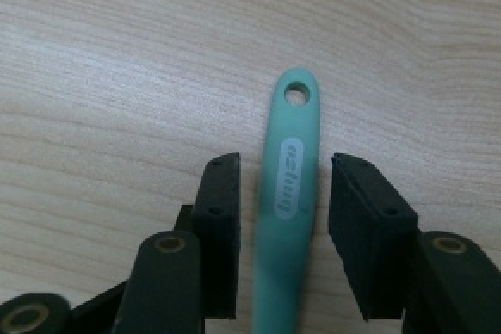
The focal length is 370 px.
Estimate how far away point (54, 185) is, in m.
0.12
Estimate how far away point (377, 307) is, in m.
0.08
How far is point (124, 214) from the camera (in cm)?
12.3
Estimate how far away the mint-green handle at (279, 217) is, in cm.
11.9
